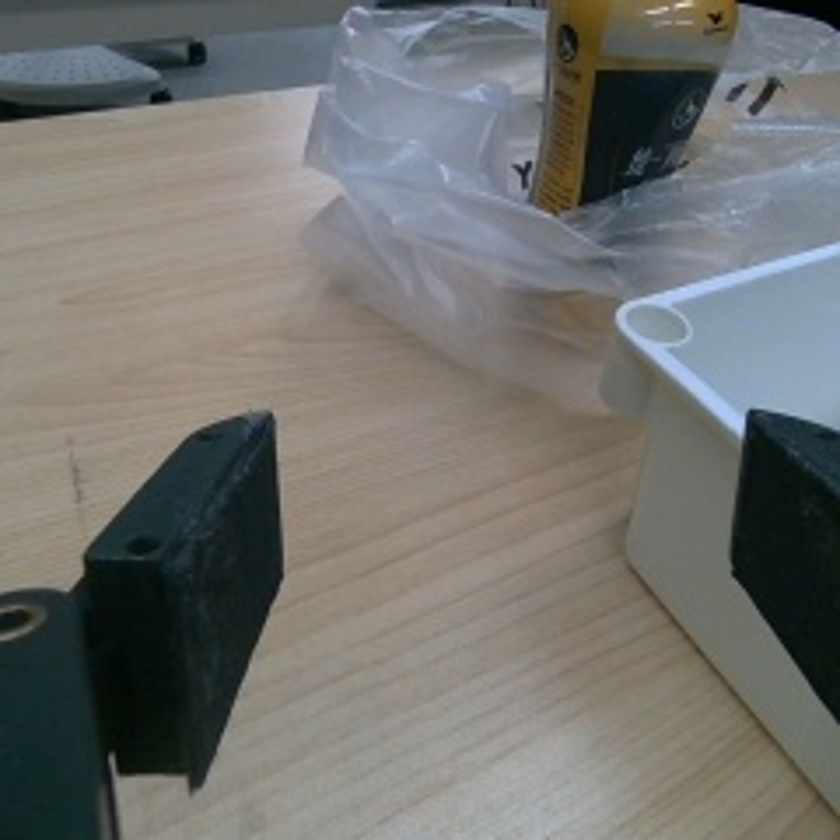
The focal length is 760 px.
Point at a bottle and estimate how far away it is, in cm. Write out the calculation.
Position in the image: (638, 50)
Edges: (548, 97), (698, 112)
Size in the image = sqrt((698 - 548)^2 + (112 - 97)^2) = 151 px
Real size: about 4.8 cm
Distance = focal length * real size / size in the image = 760 * 4.8 / 151 = 24.2 cm
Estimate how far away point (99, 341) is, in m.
0.288
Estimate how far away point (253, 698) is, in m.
0.195
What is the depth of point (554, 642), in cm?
21.2
